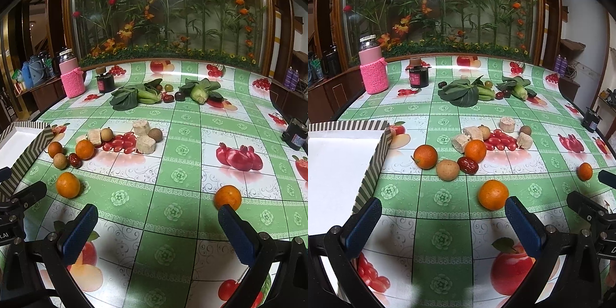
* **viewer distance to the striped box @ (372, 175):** 6 in
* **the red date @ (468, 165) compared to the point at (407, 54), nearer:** The red date @ (468, 165)
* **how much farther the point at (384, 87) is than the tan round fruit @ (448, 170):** 8 in
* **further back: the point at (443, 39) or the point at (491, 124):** The point at (443, 39)
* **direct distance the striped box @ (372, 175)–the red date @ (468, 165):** 5 in
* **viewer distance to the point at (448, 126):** 10 in
